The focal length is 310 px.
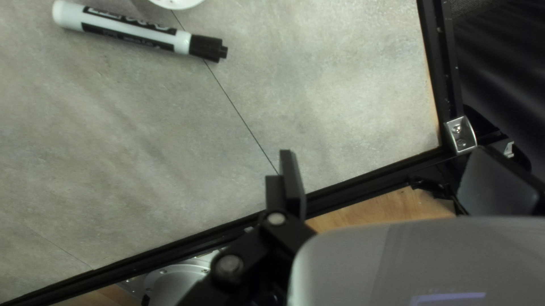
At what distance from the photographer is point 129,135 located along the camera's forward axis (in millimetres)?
288

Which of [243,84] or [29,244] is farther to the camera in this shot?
[29,244]

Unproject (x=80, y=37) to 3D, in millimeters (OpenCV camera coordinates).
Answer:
(-145, -91, 233)

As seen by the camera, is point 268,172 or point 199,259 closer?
point 268,172

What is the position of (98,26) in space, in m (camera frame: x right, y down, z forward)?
(-0.120, -0.090, 0.213)

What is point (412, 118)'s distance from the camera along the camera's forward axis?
0.929 feet

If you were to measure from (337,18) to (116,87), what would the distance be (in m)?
0.188

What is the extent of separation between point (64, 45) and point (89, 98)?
0.045 meters

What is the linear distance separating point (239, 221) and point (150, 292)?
17.0 cm

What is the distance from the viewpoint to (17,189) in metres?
0.328

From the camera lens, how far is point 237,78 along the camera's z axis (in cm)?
25.6

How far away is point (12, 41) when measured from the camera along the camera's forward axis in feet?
0.768

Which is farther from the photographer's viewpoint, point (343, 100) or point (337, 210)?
point (337, 210)

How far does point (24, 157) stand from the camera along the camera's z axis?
0.302 metres

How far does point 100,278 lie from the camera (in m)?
0.411

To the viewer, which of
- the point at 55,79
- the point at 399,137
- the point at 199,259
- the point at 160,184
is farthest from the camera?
the point at 199,259

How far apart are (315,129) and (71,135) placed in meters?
0.229

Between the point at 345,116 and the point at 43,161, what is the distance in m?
0.300

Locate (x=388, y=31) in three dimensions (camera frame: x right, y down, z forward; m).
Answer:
(0.091, -0.096, 0.235)

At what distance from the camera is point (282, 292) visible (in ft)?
0.352

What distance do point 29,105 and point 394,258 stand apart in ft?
1.039

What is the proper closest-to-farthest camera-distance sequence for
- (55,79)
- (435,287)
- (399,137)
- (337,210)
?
(435,287) < (55,79) < (399,137) < (337,210)

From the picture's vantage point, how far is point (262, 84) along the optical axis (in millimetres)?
260
